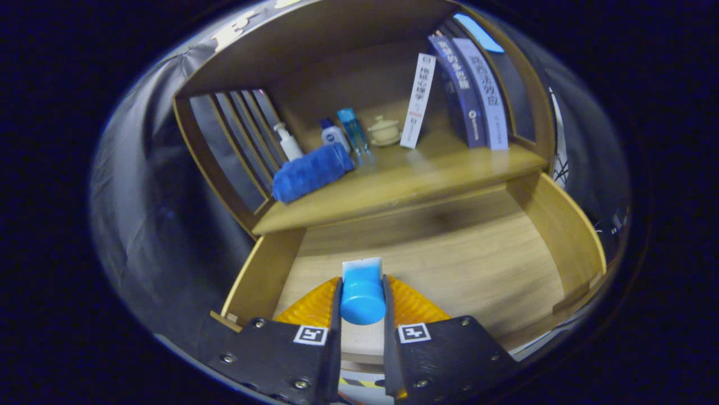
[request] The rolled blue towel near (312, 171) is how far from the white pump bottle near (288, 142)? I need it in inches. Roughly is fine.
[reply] 8 inches.
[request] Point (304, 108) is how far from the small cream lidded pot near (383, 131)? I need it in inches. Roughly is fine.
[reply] 10 inches.
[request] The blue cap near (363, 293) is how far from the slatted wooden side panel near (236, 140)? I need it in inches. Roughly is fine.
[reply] 16 inches.
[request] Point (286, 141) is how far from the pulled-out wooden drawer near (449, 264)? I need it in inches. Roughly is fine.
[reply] 19 inches.
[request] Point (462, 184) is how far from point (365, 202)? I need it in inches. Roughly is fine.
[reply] 5 inches.
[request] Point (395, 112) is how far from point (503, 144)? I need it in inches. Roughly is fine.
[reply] 13 inches.
